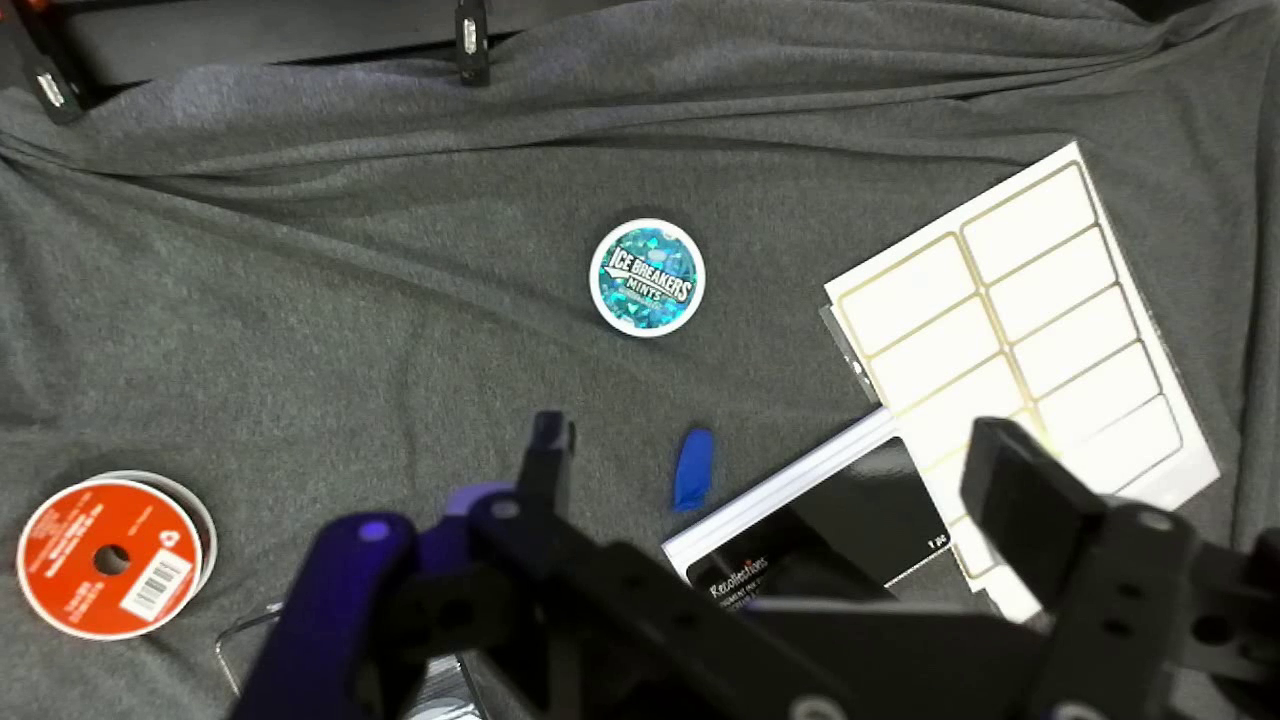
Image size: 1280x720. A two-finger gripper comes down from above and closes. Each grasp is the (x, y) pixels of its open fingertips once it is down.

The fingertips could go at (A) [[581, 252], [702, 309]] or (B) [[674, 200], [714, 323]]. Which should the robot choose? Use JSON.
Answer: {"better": "A", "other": "slips"}

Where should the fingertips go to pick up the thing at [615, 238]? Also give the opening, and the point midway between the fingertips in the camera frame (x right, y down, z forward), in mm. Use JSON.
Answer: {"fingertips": [[630, 345], [658, 212]], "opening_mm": 90, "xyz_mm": [2, -56, 488]}

